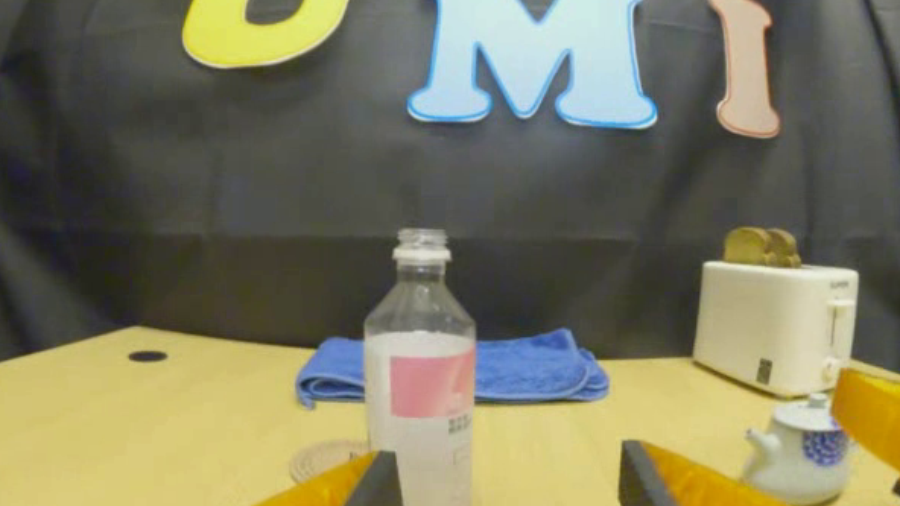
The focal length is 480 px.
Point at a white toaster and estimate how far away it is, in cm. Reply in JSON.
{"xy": [774, 312], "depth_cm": 50.7}
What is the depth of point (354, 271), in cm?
67.9
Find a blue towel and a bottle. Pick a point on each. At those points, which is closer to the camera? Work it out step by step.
Blue towel: at (537, 368), depth ≈ 57.0 cm
Bottle: at (415, 327), depth ≈ 24.3 cm
Comparison: 24.3 < 57.0
Answer: bottle
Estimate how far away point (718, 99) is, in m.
0.739
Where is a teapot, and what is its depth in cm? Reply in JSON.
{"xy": [794, 467], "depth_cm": 25.3}
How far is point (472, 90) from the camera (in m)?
0.685
